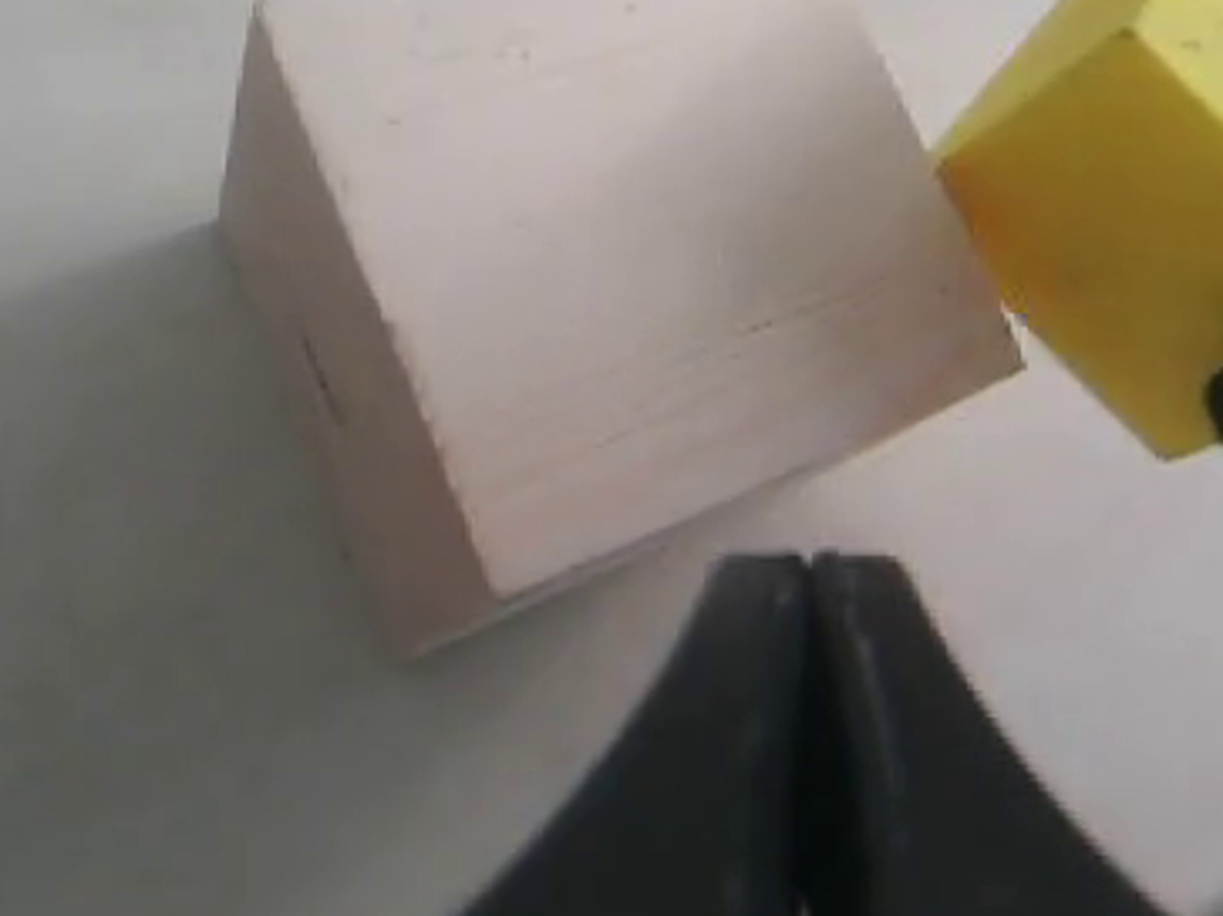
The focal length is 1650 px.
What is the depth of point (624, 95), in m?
0.218
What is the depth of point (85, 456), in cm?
25.3
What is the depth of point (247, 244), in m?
0.253
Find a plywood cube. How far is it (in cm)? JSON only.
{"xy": [598, 237], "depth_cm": 20.9}
